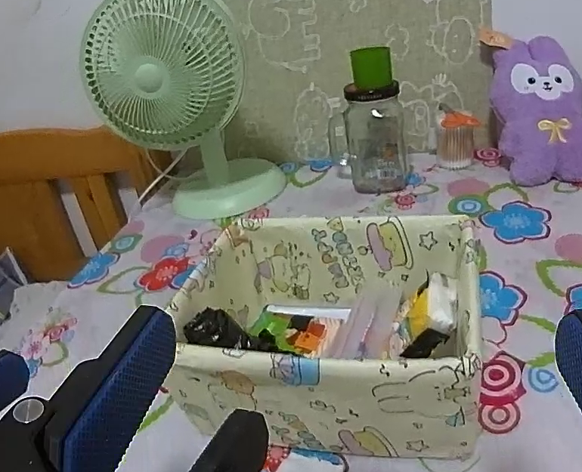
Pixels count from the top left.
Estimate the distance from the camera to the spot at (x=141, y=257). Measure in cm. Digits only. 56.7
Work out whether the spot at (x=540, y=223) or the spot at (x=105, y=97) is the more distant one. spot at (x=105, y=97)
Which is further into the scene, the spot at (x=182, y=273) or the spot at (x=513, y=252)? spot at (x=182, y=273)
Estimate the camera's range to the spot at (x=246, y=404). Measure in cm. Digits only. 27.3
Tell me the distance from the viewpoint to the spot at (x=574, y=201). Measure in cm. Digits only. 48.5
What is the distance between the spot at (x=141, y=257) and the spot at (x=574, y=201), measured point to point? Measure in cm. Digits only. 53.8
